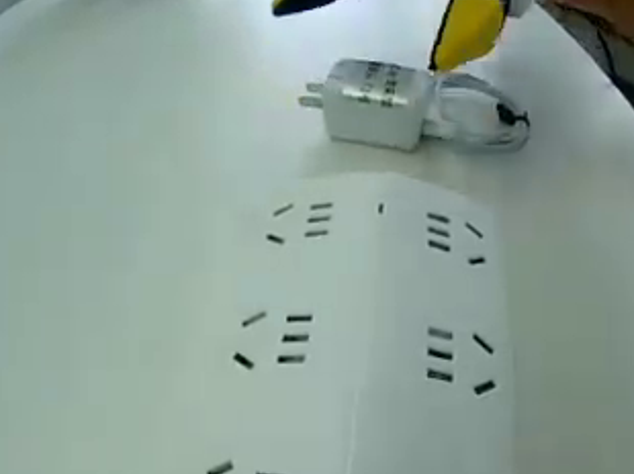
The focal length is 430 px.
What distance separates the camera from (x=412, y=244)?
13.6cm

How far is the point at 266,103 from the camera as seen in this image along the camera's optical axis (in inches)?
10.16

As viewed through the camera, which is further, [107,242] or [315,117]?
[315,117]

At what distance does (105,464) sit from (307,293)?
90 millimetres

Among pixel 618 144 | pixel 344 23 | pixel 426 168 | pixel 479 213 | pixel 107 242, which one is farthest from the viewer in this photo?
pixel 344 23

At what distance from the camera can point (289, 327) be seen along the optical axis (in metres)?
0.119

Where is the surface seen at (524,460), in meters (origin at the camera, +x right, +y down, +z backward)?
(0.069, 0.070, -0.115)

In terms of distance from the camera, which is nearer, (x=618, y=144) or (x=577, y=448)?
(x=577, y=448)

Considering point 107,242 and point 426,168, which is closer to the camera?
point 107,242

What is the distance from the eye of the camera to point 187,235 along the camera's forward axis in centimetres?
18.5

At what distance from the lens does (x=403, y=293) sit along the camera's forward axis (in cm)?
12.4

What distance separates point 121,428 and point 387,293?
3.94 inches

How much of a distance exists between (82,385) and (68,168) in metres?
0.149

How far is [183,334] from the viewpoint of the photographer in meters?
0.152

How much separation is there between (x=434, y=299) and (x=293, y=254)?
0.151ft

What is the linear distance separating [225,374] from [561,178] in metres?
0.200

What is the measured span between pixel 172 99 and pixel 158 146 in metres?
0.056

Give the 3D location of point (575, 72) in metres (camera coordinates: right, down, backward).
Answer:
(0.223, -0.158, -0.316)

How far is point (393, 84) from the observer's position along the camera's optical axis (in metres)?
0.202

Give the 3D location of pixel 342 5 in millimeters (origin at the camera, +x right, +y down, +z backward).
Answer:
(25, -240, -398)

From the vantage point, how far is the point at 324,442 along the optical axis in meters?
0.094

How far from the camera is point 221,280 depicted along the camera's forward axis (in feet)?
0.550

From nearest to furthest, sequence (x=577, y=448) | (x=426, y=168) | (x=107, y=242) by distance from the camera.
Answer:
(x=577, y=448), (x=107, y=242), (x=426, y=168)
